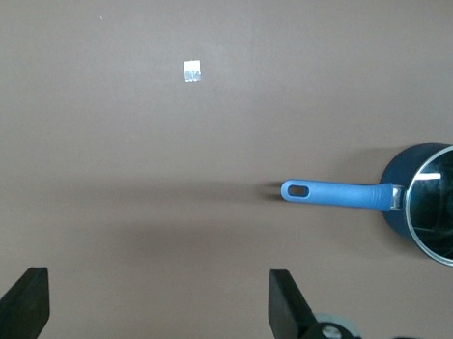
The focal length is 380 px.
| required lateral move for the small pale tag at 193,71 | Right. |
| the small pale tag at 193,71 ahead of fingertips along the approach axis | 42 cm. |
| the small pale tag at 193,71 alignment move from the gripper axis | 2 cm right, then 12 cm up. |
